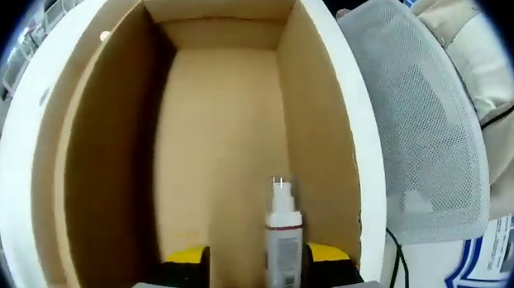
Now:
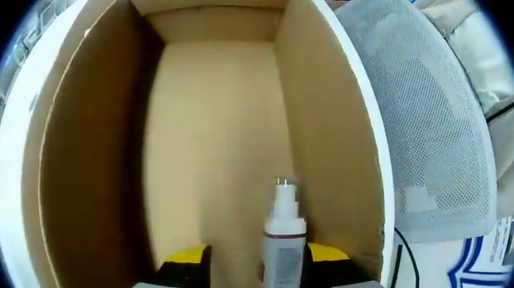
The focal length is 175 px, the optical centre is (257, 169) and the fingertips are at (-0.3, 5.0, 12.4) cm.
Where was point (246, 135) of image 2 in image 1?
[249, 138]
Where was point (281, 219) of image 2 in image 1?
[279, 212]
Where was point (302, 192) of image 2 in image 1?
[297, 189]
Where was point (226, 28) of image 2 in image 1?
[233, 37]
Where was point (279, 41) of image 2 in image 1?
[281, 51]
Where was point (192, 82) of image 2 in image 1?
[202, 87]
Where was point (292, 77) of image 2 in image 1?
[290, 85]
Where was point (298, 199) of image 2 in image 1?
[294, 194]
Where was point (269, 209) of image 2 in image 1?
[269, 204]
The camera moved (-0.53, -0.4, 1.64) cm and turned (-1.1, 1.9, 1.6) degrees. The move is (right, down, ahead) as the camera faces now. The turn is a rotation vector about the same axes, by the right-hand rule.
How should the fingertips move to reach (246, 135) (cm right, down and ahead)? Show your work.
Match in image 1: (249, 138)
Lens distortion: small
Without the rotation = (249, 138) rotated by (1.1, -1.9, -1.6) degrees = (242, 135)
Parallax in x = 242 - 246 = -4 px, too small to triangulate
Estimated depth ≈ 14.0 cm
Right of the camera = (x - centre x) · depth / focal length = (246 - 257) · 14.0 / 175 = -0.9 cm
Down from the camera = (y - centre y) · depth / focal length = (135 - 169) · 14.0 / 175 = -2.7 cm
From the fingertips = (right, down, depth) - fingertips = (-0.9, -2.7, 14.0) - (-0.3, 5.0, 12.4) = (-0.6, -7.7, 1.6) cm
Between the fingers? no
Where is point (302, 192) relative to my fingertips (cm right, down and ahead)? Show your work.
Match in image 1: (297, 189)
Lens distortion: small
Without the rotation = (297, 189) rotated by (1.1, -1.9, -1.6) degrees = (291, 184)
Parallax in x = 291 - 302 = -11 px
Pixels from centre = 291 - 257 = 34 px
Depth = (focal length · move right - pixels from centre · move ahead) / parallax = (175 · (-0.53) - 34 · 1.64) / (-11) = (-92.75 - 55.76) / (-11) = -148.51 / (-11) = 13.5 cm
Right of the camera = (x - centre x) · depth / focal length = (302 - 257) · 13.5 / 175 = 3.5 cm
Down from the camera = (y - centre y) · depth / focal length = (192 - 169) · 13.5 / 175 = 1.8 cm
From the fingertips = (right, down, depth) - fingertips = (3.5, 1.8, 13.5) - (-0.3, 5.0, 12.4) = (3.8, -3.2, 1.1) cm
Between the fingers? no
